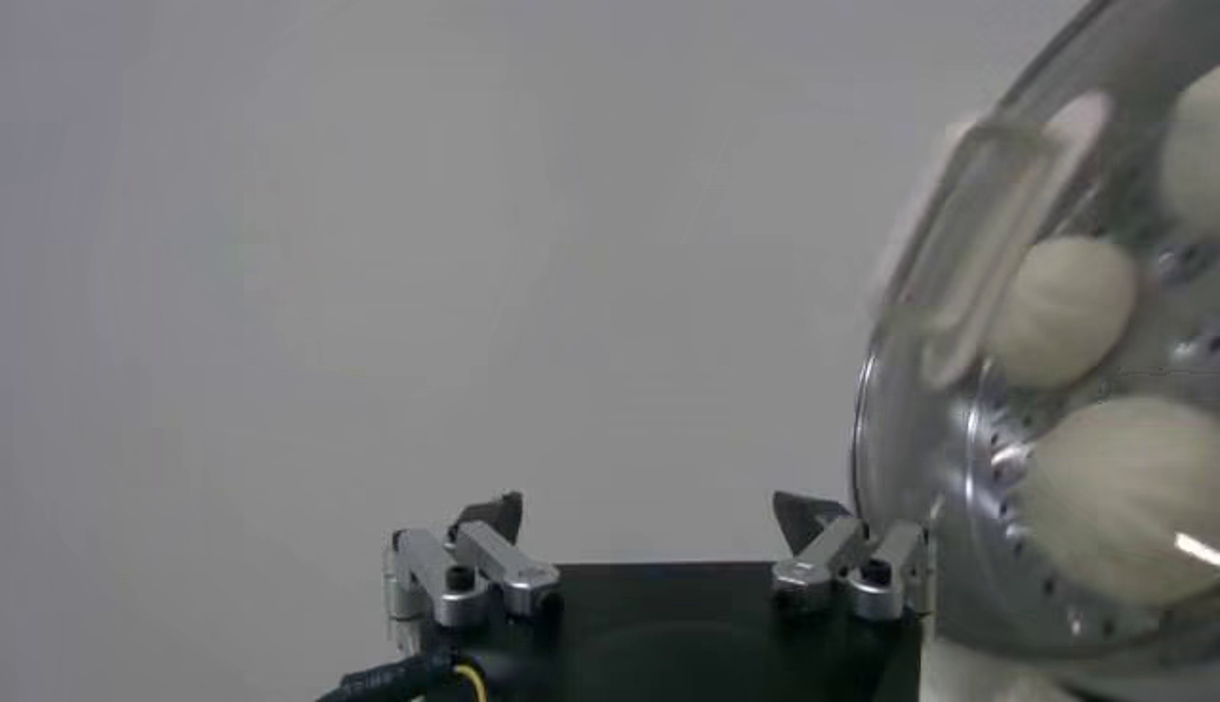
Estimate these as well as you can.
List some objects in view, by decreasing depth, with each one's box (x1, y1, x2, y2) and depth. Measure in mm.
1. transparent steamer lid: [854, 0, 1220, 679]; 354 mm
2. white steamed bun: [986, 237, 1138, 389]; 298 mm

